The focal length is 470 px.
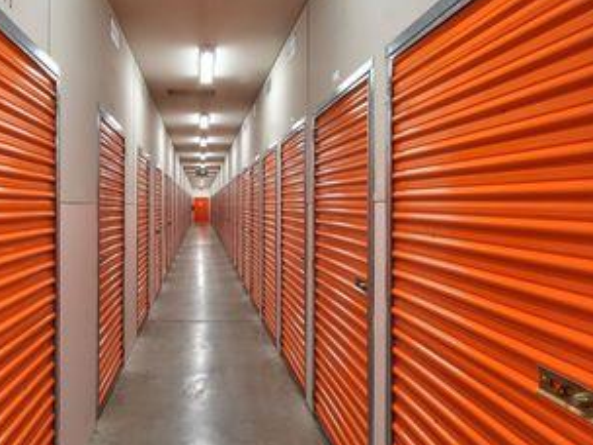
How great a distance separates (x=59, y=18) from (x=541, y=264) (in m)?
2.67

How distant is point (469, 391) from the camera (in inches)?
71.2

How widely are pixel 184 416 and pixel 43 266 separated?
2.04 metres

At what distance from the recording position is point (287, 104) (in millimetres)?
5209

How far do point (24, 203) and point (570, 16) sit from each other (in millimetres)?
2167

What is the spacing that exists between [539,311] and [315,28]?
3.17m

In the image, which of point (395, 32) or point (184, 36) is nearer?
point (395, 32)

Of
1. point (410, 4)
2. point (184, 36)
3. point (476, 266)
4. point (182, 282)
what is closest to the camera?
point (476, 266)

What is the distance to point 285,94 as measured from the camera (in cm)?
530

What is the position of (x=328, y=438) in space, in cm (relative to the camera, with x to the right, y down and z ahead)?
(19, 155, 355)

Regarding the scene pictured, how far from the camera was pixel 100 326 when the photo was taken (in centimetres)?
364

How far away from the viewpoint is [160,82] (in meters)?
6.70

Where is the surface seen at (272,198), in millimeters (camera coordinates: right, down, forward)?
(-365, -322, 6142)

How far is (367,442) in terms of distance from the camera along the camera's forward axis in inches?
109

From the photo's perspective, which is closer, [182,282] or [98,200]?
[98,200]

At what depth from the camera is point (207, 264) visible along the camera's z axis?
42.7ft

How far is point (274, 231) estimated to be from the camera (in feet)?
20.0

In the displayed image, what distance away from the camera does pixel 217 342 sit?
5958mm

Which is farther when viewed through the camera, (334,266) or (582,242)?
(334,266)

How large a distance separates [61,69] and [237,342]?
4.23 m

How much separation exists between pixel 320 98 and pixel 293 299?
2.14 meters

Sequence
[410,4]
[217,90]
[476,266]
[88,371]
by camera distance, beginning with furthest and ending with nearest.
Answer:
[217,90], [88,371], [410,4], [476,266]

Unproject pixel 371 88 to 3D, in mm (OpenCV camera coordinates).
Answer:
(385, -738, 2691)
